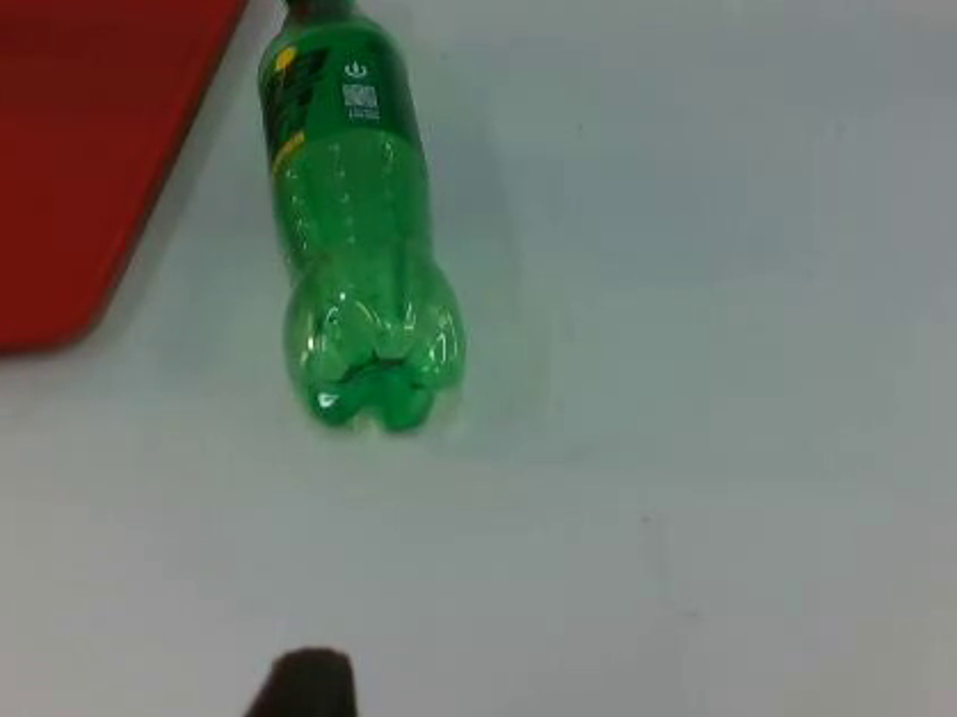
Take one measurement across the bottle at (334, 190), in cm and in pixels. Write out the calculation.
Physical size ≈ 5.5 cm
Edge pixels: (275, 196), (425, 181)
Apparent size = √((425 − 275)² + (196 − 181)²) = 151 px
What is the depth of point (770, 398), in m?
0.495
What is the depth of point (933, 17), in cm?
63.7
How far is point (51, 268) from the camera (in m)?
0.536
